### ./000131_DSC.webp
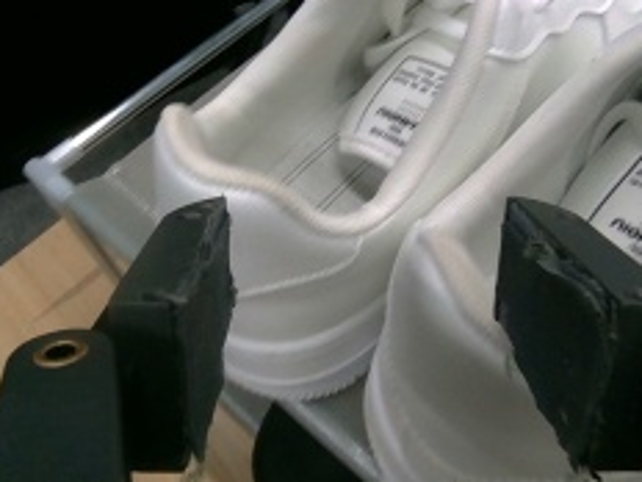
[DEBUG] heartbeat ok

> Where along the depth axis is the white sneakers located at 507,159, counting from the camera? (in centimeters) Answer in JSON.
{"value_cm": 16.5}
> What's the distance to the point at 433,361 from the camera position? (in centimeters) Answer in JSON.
{"value_cm": 14.0}
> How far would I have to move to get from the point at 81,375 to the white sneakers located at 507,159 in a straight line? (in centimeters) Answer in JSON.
{"value_cm": 13.1}
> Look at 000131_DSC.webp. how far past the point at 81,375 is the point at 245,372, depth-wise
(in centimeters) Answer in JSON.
{"value_cm": 13.5}
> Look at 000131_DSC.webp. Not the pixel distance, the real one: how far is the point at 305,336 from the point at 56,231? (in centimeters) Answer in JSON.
{"value_cm": 41.3}
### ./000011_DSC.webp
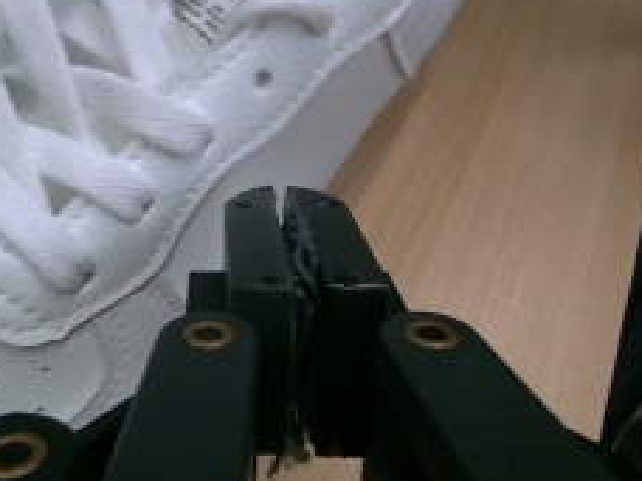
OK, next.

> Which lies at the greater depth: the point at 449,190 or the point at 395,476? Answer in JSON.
{"value": "point at 449,190"}
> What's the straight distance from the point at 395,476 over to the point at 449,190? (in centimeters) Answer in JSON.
{"value_cm": 17.9}
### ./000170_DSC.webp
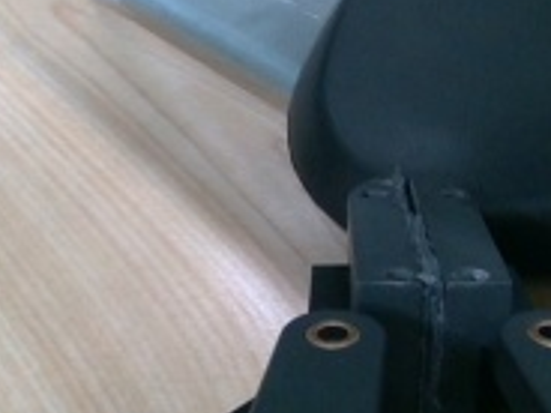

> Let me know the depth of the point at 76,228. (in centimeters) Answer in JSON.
{"value_cm": 18.1}
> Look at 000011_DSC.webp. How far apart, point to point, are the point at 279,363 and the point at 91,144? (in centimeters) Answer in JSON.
{"value_cm": 8.0}
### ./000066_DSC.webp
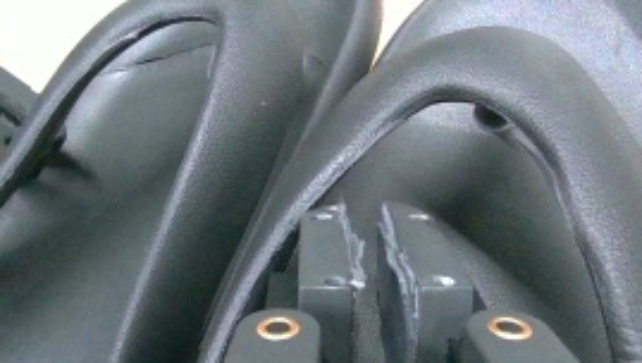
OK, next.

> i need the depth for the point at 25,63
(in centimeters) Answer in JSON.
{"value_cm": 24.2}
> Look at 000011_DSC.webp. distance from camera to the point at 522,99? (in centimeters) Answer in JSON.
{"value_cm": 28.1}
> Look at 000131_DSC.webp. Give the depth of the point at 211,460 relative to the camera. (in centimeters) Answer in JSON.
{"value_cm": 40.1}
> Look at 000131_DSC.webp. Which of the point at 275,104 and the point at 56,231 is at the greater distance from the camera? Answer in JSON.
{"value": "point at 56,231"}
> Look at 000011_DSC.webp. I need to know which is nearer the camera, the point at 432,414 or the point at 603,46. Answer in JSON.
{"value": "point at 432,414"}
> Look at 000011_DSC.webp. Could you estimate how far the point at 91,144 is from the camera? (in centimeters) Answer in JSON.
{"value_cm": 13.0}
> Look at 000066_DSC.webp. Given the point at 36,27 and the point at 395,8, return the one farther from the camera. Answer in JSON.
{"value": "point at 36,27"}
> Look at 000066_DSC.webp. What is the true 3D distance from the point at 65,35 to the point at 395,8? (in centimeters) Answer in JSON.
{"value_cm": 15.3}
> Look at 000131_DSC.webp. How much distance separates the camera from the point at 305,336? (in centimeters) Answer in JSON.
{"value_cm": 18.5}
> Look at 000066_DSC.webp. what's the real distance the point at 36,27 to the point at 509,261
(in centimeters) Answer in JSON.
{"value_cm": 24.1}
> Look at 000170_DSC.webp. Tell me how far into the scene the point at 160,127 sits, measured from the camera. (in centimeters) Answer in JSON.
{"value_cm": 19.1}
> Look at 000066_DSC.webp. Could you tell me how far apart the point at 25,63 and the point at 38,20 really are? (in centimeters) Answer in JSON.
{"value_cm": 2.8}
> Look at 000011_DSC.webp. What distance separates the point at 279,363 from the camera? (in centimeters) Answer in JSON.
{"value_cm": 7.6}
